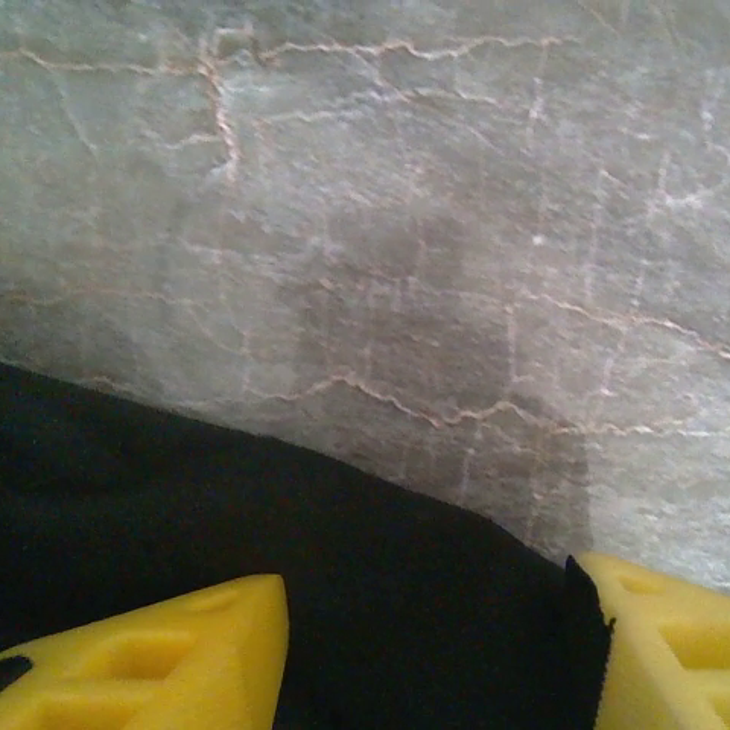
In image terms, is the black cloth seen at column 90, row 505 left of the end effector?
Yep

